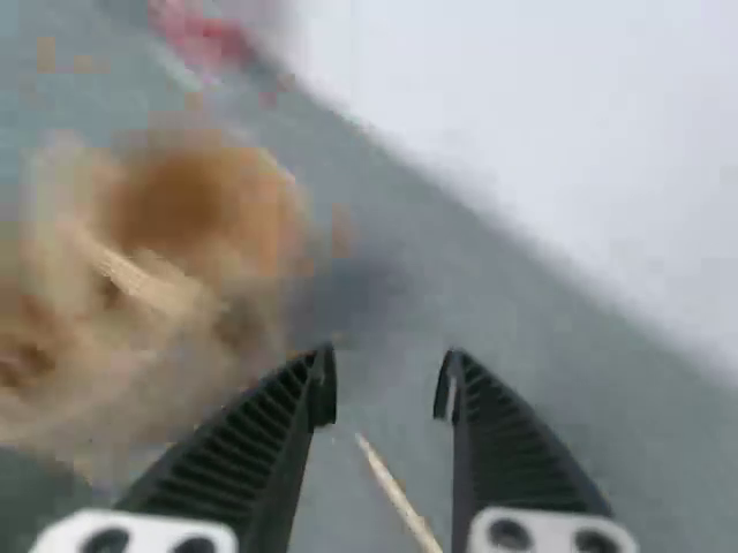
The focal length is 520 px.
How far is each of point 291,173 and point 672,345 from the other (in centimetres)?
32.7

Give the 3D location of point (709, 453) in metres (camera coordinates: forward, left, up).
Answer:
(0.377, -0.248, -0.130)

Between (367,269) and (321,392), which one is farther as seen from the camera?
(367,269)

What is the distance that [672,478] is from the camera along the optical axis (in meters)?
0.364

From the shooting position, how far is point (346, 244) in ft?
1.296

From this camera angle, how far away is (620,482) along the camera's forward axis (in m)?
0.356

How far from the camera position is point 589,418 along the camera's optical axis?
37.1cm

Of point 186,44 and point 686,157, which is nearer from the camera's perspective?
point 686,157

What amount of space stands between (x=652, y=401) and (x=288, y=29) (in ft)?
1.334

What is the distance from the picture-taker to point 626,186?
1.229 ft

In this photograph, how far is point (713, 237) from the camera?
0.367 meters

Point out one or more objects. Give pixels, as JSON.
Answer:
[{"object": "blurred basket", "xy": [151, 265]}]

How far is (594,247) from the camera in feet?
1.404

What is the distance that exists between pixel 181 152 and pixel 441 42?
0.222m

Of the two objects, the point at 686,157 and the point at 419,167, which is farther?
the point at 419,167

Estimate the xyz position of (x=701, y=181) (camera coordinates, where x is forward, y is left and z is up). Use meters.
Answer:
(0.342, -0.219, 0.059)

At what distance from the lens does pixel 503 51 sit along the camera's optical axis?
1.146ft

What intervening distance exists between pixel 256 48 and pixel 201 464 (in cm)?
44.3
